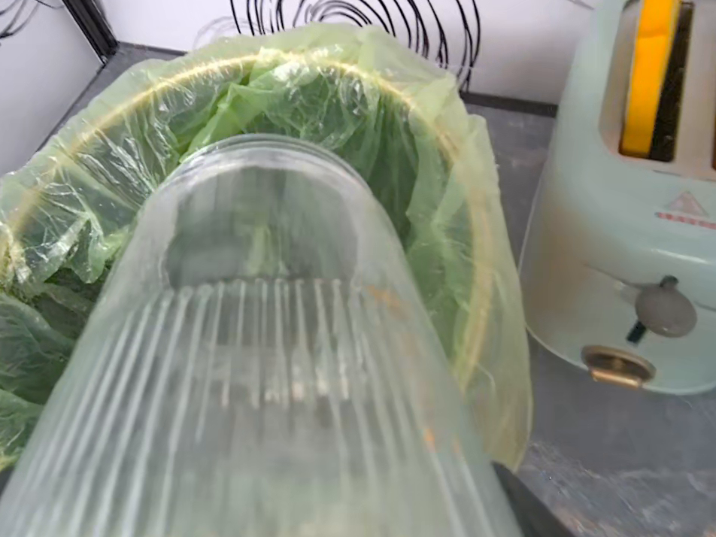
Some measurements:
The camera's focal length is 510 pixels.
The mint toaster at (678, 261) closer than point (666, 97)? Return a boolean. true
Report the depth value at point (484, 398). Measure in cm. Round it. ~17 cm
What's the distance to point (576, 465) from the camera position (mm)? ~405 mm
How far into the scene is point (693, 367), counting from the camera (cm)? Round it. ~37 cm
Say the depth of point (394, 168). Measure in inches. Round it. ~10 in
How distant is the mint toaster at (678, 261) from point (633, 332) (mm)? ~66 mm
